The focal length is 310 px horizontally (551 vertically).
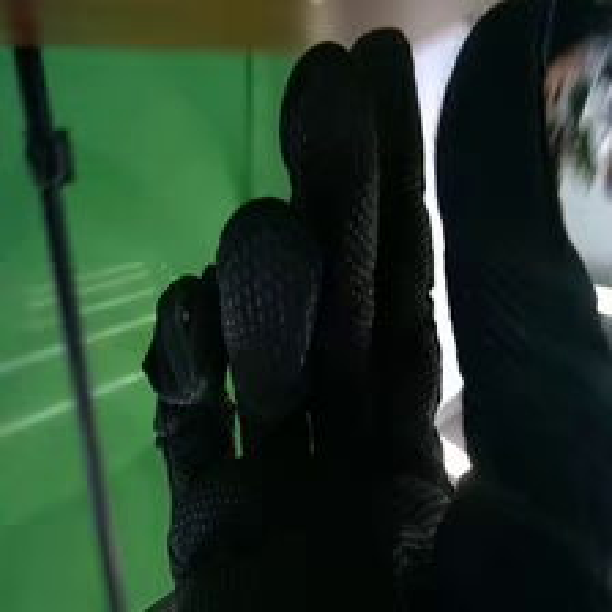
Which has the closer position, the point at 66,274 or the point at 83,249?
the point at 66,274

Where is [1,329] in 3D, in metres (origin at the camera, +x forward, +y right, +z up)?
(0.939, -0.941, -0.044)

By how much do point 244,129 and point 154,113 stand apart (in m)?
0.328

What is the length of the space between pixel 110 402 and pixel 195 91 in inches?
27.16

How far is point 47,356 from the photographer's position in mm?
998

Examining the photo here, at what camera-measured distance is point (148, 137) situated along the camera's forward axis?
1.058 meters

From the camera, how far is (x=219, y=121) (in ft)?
3.878

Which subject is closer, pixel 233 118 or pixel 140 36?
pixel 140 36

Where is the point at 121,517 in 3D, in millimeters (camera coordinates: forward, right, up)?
(1125, -689, -443)

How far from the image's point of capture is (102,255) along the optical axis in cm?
101.8

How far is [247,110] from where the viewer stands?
1237mm

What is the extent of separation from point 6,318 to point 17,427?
200 mm

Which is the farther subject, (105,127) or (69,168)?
(105,127)

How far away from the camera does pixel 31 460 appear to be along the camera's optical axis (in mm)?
1000

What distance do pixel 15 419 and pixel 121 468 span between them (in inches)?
12.47

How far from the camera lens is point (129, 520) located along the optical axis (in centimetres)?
114.0

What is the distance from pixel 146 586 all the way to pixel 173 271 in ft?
2.279

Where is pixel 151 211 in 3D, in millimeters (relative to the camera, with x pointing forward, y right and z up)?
(1083, -555, 183)

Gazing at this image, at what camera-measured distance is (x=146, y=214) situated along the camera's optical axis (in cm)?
107.5

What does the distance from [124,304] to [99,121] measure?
34.2cm

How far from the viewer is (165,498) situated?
120.8cm
